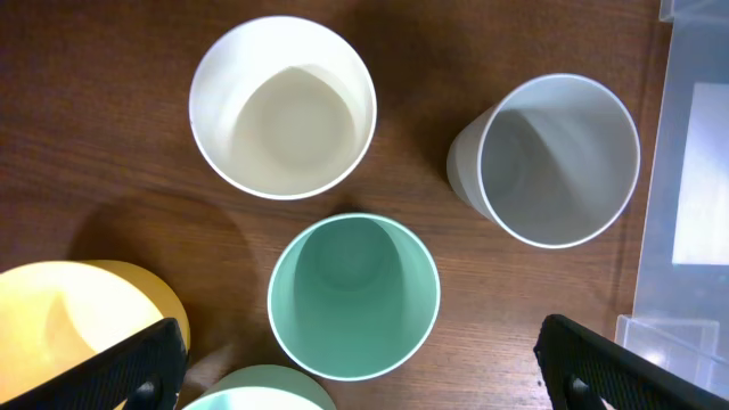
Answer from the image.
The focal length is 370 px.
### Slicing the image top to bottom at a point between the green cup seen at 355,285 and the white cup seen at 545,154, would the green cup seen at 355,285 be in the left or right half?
left

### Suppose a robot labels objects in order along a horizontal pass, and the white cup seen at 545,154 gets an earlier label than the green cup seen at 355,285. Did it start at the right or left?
right

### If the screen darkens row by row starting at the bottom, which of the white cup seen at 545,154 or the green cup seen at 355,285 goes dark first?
the green cup

